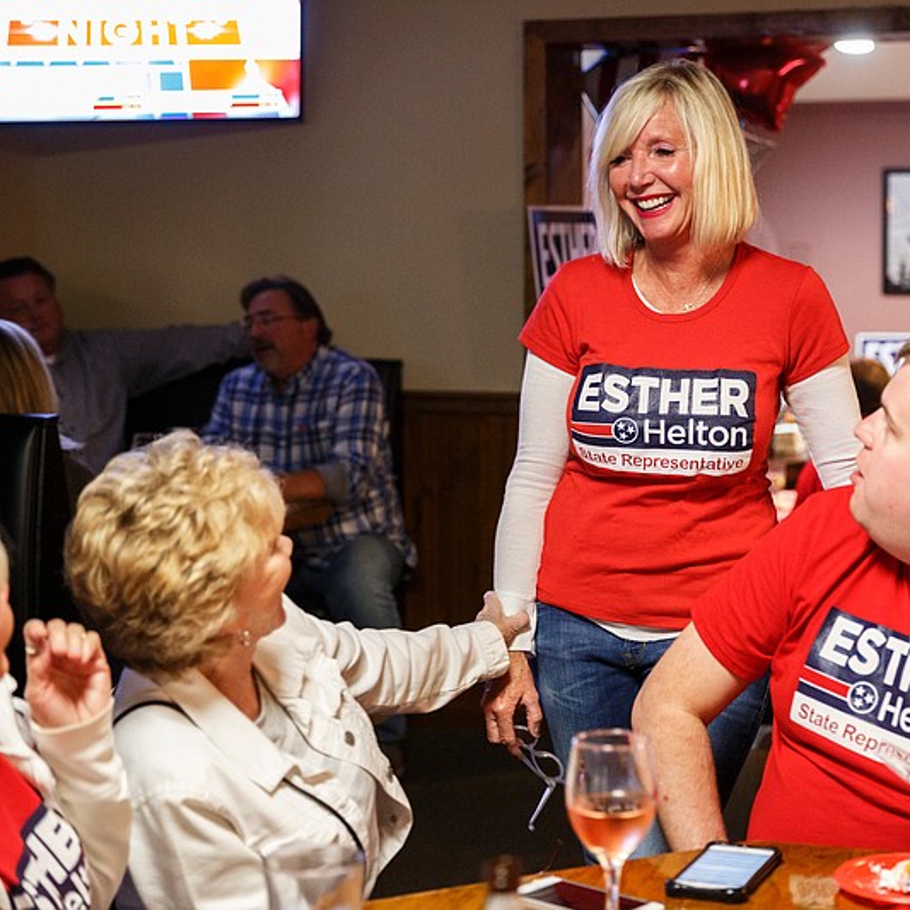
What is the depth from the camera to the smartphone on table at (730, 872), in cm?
149.8
